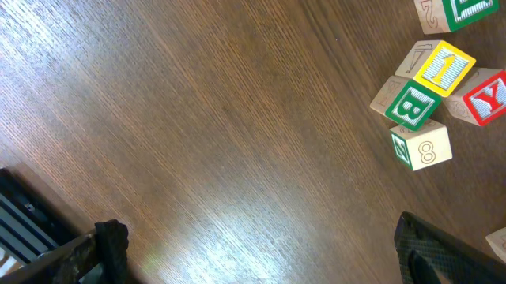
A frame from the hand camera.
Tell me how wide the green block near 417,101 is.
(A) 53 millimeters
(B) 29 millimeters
(B)
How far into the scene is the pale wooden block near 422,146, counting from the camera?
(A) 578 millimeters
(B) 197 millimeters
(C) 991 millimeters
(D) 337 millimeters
(B)
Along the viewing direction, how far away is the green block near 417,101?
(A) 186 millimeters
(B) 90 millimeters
(A)
